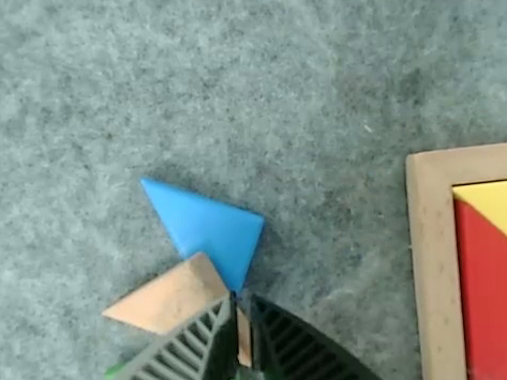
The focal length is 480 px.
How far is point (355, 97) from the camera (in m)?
0.138
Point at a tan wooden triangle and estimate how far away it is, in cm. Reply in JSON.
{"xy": [177, 294], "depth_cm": 12.4}
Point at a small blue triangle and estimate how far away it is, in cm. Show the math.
Location: (206, 225)
Edges: (183, 258), (204, 197)
Size in the image = sqrt((204 - 183)**2 + (258 - 197)**2) = 65 px
Physical size ~ 1.7 cm
Distance = focal length * physical size / size in the image = 480 * 1.7 / 65 = 12.6 cm
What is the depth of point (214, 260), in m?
0.132
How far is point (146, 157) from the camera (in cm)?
13.7
